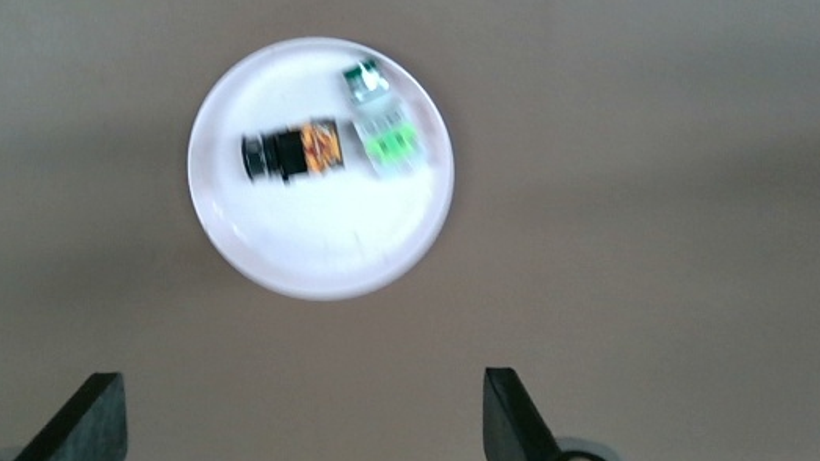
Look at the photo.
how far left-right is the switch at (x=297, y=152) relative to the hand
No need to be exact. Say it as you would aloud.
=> Left by twenty-three millimetres
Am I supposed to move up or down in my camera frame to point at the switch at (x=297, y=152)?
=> Up
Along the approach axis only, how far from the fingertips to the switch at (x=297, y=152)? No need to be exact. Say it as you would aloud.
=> Two hundred fifty-one millimetres
